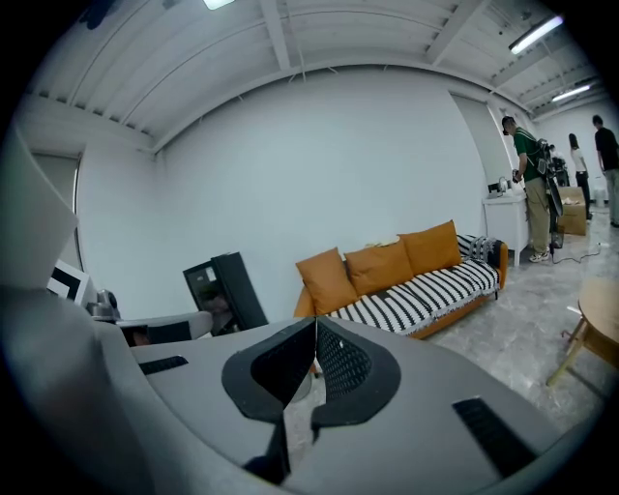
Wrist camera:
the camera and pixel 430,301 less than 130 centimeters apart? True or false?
true

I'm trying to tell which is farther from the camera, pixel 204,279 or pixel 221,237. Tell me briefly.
The farther one is pixel 221,237.

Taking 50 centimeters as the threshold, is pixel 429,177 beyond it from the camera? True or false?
true

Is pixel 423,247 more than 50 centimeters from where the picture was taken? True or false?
true

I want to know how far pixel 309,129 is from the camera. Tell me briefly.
Somewhere near 118.0 centimeters.

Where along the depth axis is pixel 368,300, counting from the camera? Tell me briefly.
I'd say 103.0 centimeters.

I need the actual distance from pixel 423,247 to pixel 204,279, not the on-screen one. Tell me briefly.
Around 176.8 centimeters.

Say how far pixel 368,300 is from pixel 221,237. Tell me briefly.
They're about 147.1 centimeters apart.

